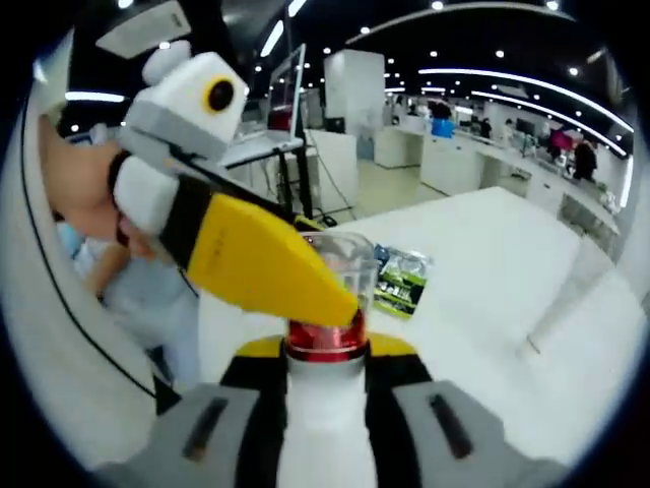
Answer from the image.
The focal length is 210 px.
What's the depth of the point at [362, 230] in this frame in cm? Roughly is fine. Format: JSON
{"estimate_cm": 46}
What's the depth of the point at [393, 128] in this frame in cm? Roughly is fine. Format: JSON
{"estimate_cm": 297}
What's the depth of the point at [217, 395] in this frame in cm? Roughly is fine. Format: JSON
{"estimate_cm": 5}
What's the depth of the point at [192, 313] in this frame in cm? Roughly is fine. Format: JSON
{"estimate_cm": 54}
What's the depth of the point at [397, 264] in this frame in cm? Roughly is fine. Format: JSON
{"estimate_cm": 36}
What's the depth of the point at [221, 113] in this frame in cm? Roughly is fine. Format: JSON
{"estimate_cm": 11}
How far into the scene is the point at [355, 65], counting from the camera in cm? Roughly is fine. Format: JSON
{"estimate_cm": 321}
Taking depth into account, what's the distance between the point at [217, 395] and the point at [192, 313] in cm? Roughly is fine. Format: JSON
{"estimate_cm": 65}
